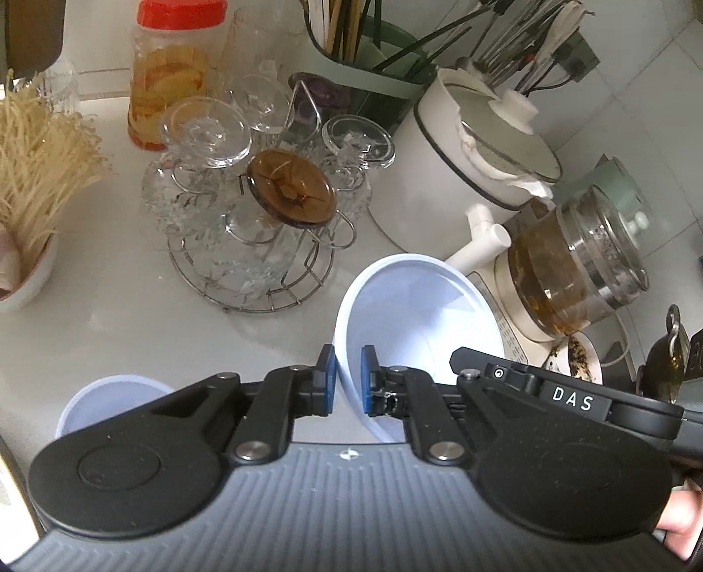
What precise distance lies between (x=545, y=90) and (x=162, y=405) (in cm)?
80.7

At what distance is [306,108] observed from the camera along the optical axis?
24.0 centimetres

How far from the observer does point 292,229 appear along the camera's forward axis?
22.0cm

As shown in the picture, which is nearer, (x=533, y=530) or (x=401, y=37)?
(x=533, y=530)

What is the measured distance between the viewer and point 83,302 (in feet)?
0.683

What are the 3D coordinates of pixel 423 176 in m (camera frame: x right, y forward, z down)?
(0.072, 0.318, -0.100)

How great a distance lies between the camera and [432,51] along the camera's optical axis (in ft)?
1.207

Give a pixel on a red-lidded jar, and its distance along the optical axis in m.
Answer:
(172,66), 0.239 m

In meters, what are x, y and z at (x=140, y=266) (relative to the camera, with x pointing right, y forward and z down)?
(-0.185, 0.248, -0.008)

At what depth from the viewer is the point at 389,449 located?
0.201ft

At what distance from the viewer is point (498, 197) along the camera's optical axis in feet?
0.974

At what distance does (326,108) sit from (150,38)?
19.0cm

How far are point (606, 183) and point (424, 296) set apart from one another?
1.985 ft

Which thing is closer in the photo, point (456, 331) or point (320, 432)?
point (456, 331)

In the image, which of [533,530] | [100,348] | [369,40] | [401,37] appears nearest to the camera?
[533,530]

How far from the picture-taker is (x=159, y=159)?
0.198 meters

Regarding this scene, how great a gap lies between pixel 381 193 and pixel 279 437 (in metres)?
0.337

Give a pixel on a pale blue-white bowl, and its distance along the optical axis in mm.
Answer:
(418, 308), 213 mm

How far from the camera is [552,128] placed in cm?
69.8
